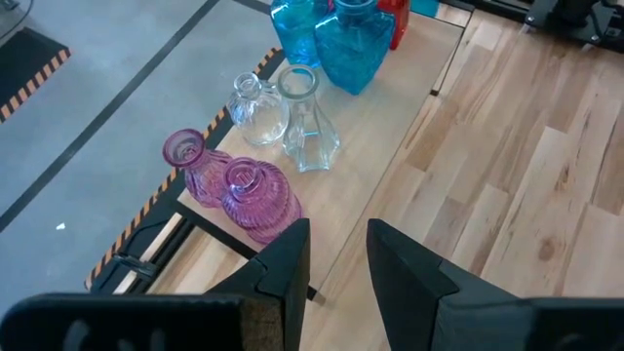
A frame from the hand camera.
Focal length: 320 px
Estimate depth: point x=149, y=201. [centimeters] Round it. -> 146
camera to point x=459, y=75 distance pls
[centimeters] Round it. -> 58
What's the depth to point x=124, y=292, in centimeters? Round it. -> 47
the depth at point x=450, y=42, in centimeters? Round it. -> 42
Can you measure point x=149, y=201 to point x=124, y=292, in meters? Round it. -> 1.10
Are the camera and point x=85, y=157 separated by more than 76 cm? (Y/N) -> Y
